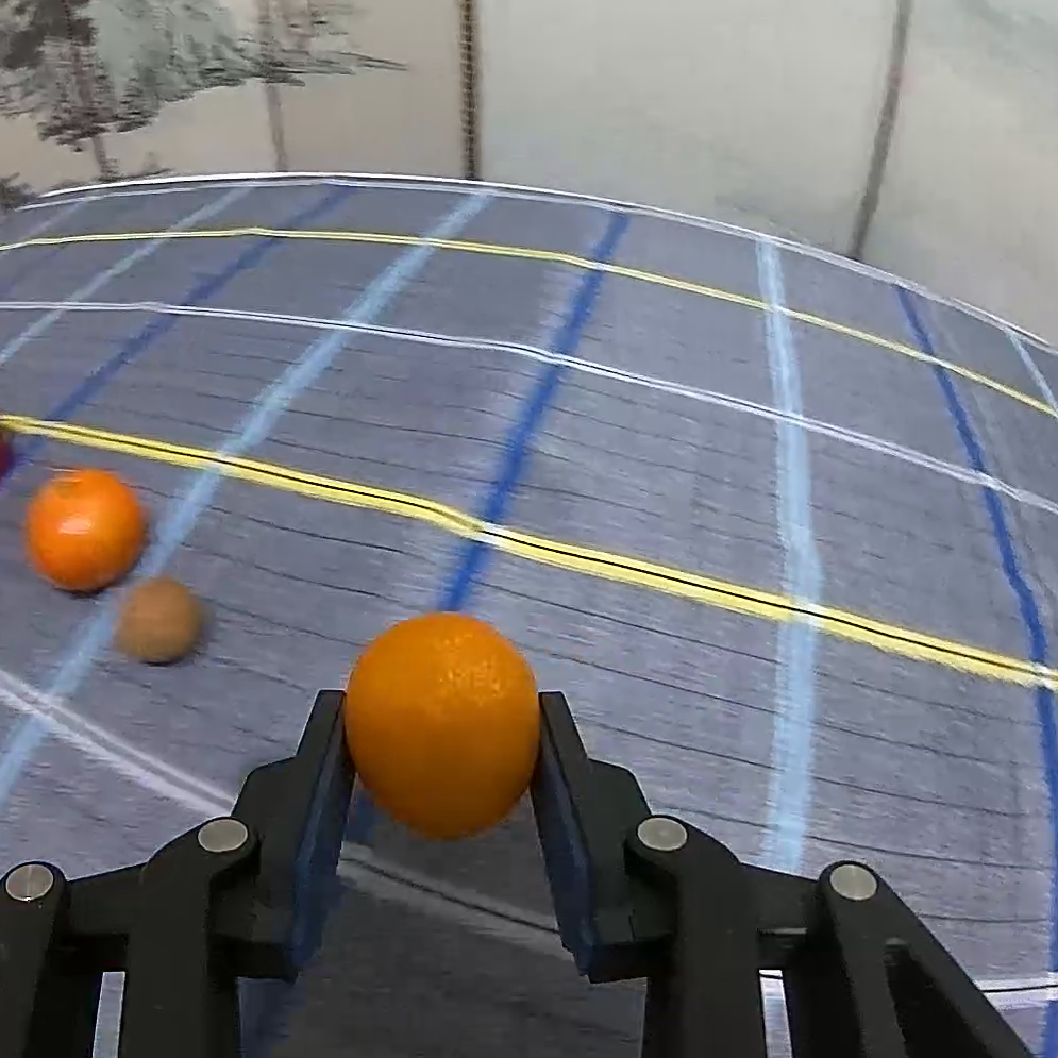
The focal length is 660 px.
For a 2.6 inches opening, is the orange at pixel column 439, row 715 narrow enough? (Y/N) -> Y.
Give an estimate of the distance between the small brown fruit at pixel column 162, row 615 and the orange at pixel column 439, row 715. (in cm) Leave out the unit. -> 10.3
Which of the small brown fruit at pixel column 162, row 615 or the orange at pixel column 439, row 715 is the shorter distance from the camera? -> orange
